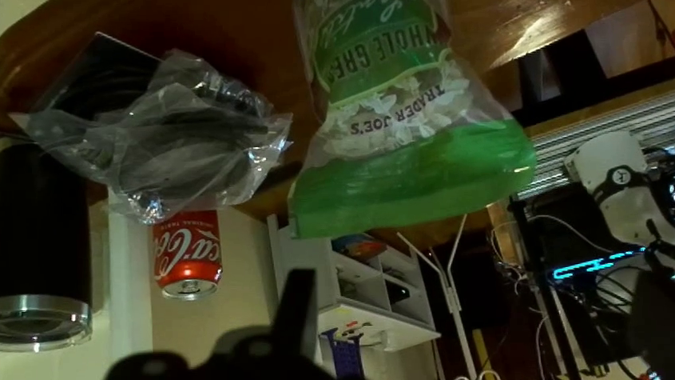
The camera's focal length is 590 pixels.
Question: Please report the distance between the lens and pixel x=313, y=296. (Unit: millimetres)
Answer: Somewhere near 144mm.

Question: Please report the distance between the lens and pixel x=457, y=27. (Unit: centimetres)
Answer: Looks like 51.3cm.

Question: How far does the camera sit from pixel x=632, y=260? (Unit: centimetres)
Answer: 135.1cm, roughly.

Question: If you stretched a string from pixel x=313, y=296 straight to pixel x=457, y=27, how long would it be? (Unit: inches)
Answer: 16.5in or so.

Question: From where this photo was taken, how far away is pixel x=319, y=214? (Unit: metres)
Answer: Maybe 0.313m.

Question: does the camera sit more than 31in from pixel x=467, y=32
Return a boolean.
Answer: False

